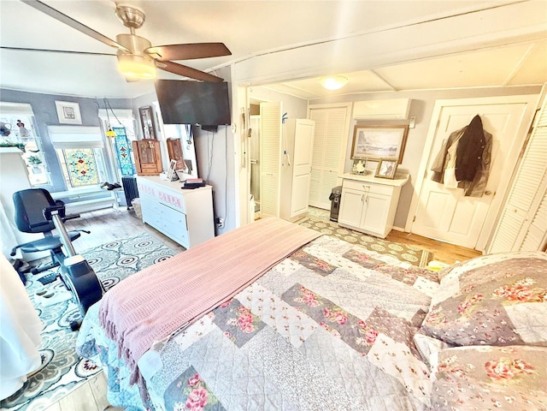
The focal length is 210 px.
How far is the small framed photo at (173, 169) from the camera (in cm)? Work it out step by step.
Endpoints: (171, 159), (174, 181)
Real span ≈ 32.1 cm
Span in pixels = √((174 - 171)² + (181 - 159)²) = 22 px
Distance from the camera = focal length · real span / span in pixels = 210 · 32.1 / 22 = 306.4 cm
